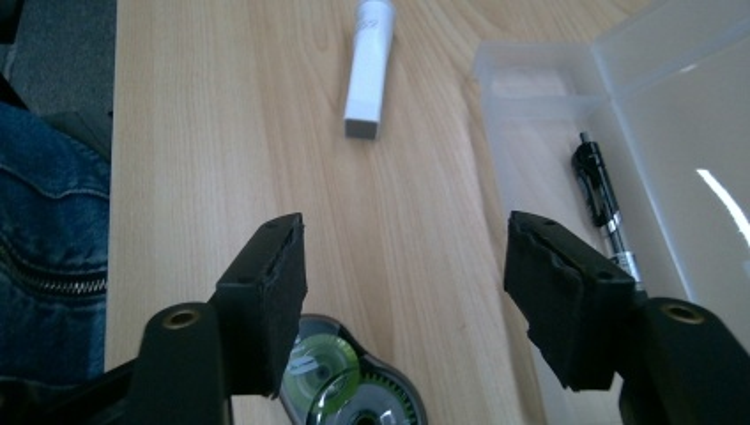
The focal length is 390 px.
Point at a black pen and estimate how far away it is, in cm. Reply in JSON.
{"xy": [589, 167], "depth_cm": 21.5}
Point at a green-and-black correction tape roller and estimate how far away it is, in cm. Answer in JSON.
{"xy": [342, 388], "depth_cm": 15.6}
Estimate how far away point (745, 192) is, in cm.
20.2
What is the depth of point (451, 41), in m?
0.258
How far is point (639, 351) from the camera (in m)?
0.065
